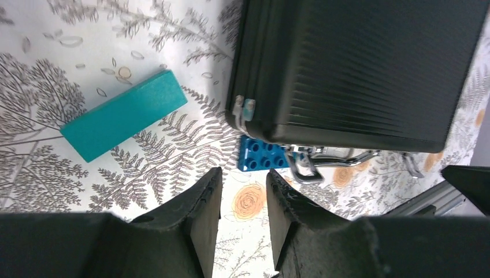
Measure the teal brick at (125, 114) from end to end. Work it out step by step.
True span ≈ 7.4 cm
Edge pixels: (72, 145), (178, 85)
Span in pixels = √((178 - 72)² + (145 - 85)²) = 122 px
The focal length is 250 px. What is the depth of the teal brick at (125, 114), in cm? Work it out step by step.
Depth = focal length × true span / span in pixels = 250 × 7.4 / 122 = 15.2 cm
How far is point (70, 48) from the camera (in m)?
0.14
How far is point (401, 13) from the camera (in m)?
0.20
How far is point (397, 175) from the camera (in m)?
0.41
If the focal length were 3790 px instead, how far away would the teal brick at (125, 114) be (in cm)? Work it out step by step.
Depth = focal length × true span / span in pixels = 3790 × 7.4 / 122 = 229.9 cm
